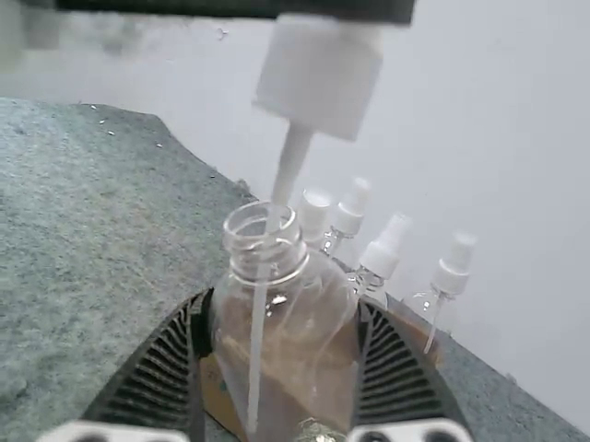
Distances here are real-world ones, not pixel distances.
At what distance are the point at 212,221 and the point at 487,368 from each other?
39.4cm

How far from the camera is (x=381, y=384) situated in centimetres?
9.0

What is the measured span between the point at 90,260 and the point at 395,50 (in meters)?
0.424

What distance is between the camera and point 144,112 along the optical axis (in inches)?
28.84

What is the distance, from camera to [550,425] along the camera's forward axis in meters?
0.474

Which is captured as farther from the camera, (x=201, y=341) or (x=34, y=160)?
(x=34, y=160)

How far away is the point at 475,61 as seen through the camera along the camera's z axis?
0.476 meters

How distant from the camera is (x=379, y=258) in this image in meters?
0.283

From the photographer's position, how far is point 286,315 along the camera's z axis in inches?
4.45

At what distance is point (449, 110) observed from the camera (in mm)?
504

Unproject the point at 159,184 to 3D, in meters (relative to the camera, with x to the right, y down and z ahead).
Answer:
(-0.188, -0.048, 0.541)

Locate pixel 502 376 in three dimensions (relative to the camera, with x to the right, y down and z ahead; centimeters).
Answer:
(25.3, 19.6, 52.9)

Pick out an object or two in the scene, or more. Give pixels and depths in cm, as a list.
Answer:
- open bottle [297,293]: 11.3 cm

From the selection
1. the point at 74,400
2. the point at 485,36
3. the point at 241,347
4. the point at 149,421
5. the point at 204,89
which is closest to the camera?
the point at 149,421

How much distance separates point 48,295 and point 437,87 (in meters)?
0.459

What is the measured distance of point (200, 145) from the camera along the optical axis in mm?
744

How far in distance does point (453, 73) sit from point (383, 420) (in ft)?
1.610

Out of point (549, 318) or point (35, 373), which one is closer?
point (35, 373)
